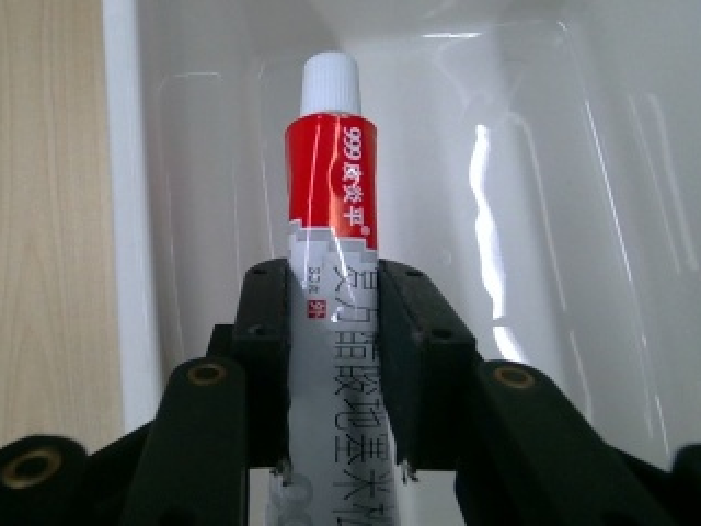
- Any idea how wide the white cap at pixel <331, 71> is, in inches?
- 0.5 inches.
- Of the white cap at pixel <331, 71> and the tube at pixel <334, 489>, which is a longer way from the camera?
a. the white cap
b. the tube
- a.
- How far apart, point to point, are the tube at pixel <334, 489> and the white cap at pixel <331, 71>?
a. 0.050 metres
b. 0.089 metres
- b.
